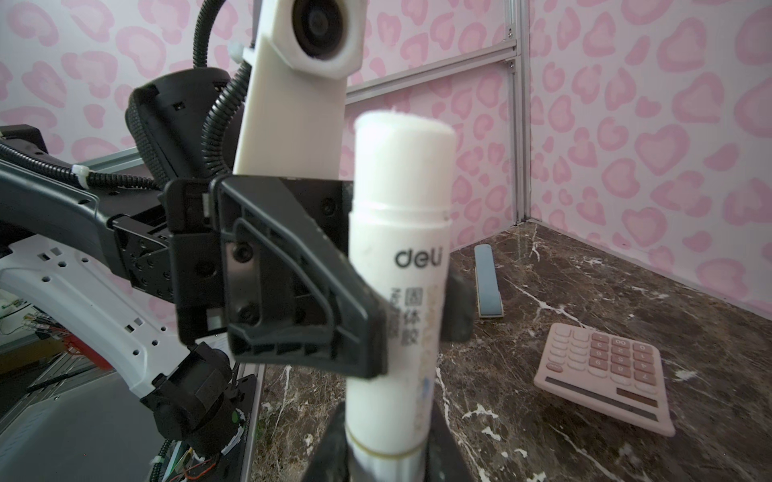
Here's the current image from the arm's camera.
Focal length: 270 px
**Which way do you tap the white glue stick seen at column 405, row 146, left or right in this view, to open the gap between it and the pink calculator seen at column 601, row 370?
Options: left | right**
left

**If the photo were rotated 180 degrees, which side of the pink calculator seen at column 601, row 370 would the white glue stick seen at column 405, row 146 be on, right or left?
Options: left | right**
right

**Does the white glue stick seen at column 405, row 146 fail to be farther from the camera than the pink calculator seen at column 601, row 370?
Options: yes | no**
yes

